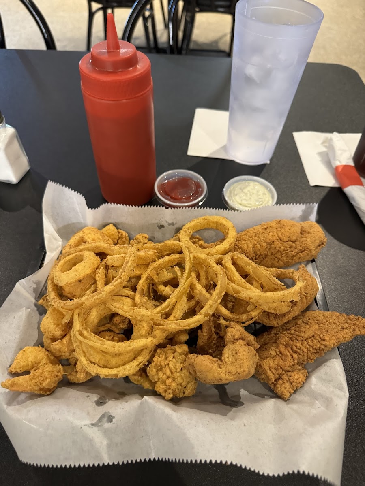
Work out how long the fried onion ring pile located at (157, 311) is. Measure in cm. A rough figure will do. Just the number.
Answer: 27
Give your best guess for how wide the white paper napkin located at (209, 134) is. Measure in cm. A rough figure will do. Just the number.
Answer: 12
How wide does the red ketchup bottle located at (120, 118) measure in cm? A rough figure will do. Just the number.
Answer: 6
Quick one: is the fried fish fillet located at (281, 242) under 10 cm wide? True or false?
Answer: true
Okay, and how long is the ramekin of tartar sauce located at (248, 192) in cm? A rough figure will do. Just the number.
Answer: 6
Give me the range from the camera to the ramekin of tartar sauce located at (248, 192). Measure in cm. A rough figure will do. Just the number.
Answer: 54
